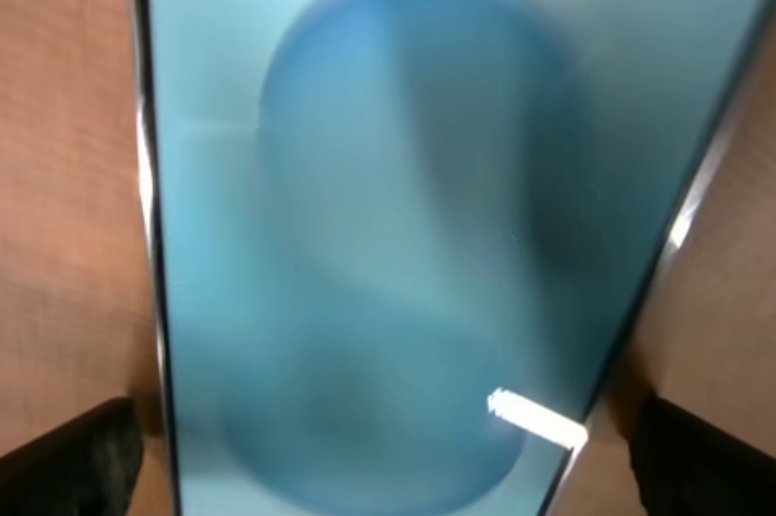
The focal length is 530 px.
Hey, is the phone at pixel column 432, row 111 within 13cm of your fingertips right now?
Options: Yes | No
Yes
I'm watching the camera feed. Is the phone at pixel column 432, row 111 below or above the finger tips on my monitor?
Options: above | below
above
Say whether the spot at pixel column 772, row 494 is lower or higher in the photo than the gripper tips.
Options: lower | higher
lower
